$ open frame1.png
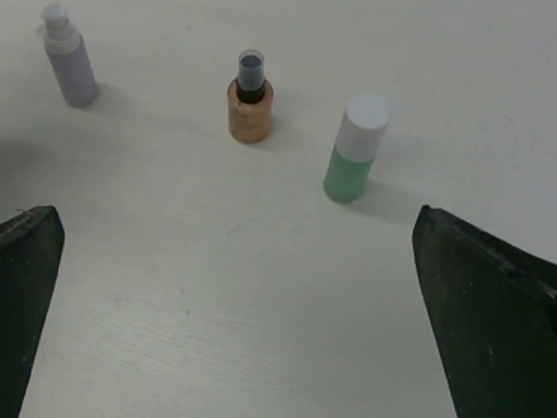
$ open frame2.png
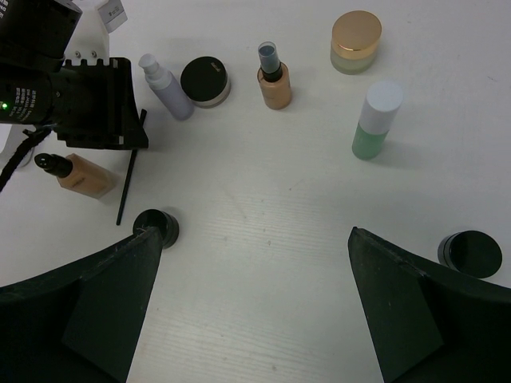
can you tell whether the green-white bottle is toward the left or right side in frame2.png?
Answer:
right
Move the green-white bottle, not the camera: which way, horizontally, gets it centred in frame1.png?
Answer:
left
